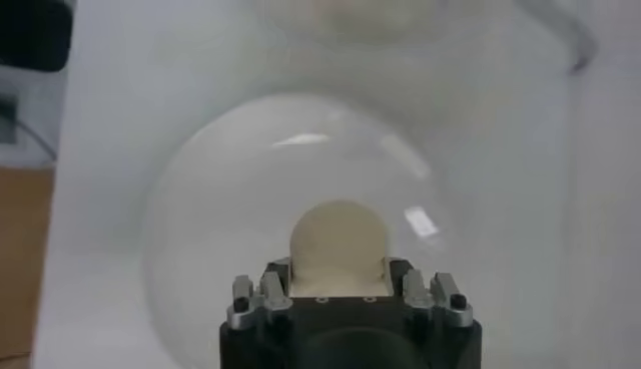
**Which of the plate at (201,231) or the point at (475,187) is the shorter distance from the camera?**
the plate at (201,231)

**Which of the point at (590,205) or the point at (109,21) is the shorter distance from the camera?**
the point at (109,21)

**Which of the point at (615,139) or the point at (394,20) is the shorter distance from the camera?**
the point at (394,20)

